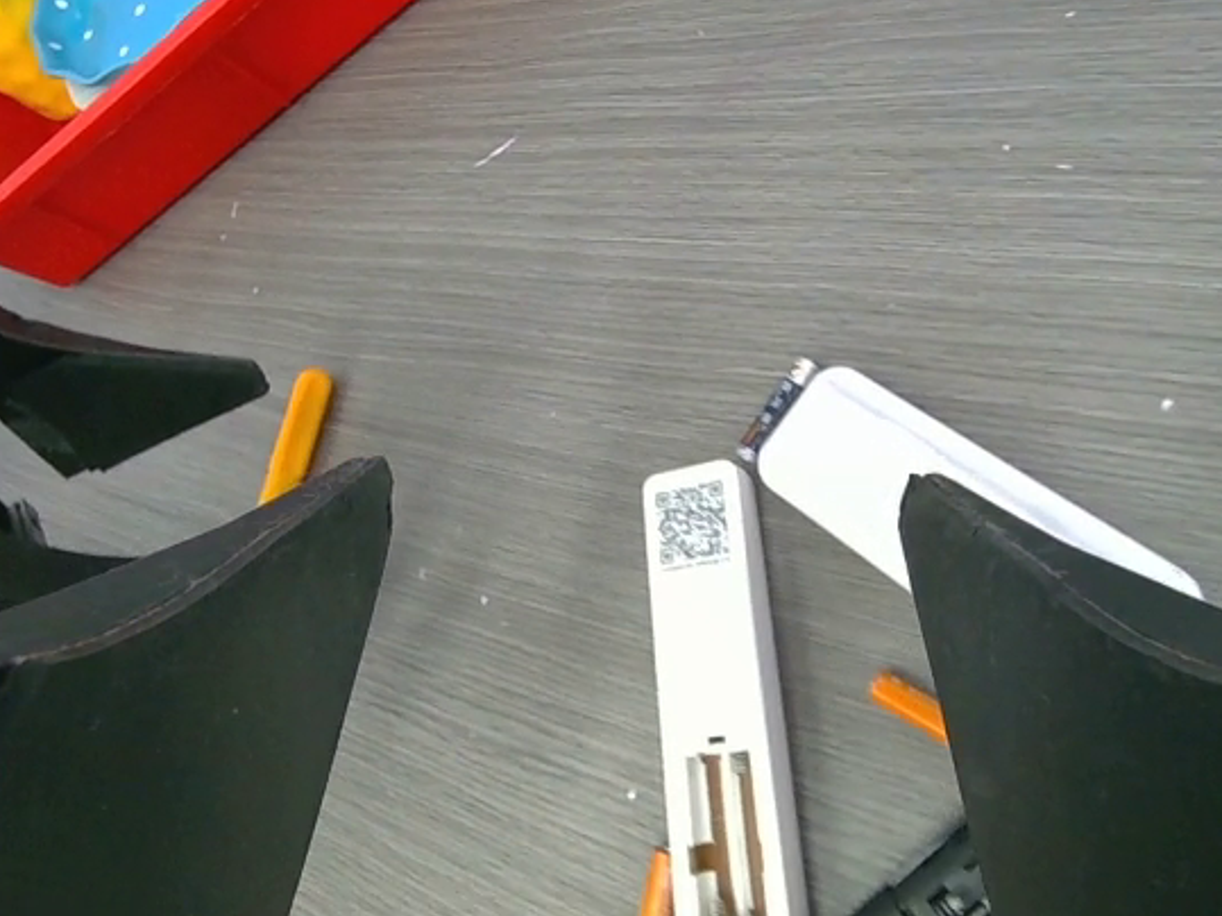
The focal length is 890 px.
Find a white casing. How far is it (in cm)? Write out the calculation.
Position in the image: (717, 683)
Edge pixels: (661, 705), (778, 691)
Apparent size = √((778 − 661)² + (705 − 691)²) = 118 px
True size ≈ 3.7 cm
Depth = focal length × true size ÷ apparent size = 890 × 3.7 ÷ 118 = 27.9 cm
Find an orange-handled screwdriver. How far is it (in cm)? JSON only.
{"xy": [919, 710], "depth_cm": 25.8}
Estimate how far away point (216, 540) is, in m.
0.11
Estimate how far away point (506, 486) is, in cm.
36.0
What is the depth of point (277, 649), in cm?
10.8
